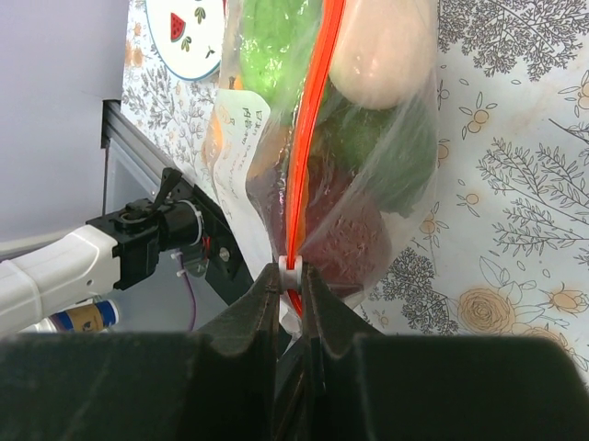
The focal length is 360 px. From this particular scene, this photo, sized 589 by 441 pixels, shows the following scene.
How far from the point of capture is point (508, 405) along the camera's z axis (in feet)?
0.099

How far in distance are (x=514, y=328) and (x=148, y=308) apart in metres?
0.640

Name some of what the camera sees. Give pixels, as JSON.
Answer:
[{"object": "bag", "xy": [368, 138]}]

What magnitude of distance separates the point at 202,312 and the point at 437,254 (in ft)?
1.305

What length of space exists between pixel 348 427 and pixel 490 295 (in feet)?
0.912

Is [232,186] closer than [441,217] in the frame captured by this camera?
Yes

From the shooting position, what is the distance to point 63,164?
0.655m

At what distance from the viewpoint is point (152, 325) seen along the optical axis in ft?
2.340

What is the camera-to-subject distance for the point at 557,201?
231 mm

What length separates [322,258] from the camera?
0.158 m

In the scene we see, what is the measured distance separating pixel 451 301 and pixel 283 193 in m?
0.210

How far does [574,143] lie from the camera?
220 millimetres

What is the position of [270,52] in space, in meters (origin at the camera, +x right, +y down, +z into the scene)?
(-0.010, -0.072, 0.150)

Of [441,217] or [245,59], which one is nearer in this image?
[245,59]

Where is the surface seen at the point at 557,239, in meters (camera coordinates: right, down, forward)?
(0.173, 0.010, 0.235)

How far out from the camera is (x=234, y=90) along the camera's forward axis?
0.542 ft

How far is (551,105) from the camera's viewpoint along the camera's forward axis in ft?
0.732

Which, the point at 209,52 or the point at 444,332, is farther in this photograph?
the point at 209,52
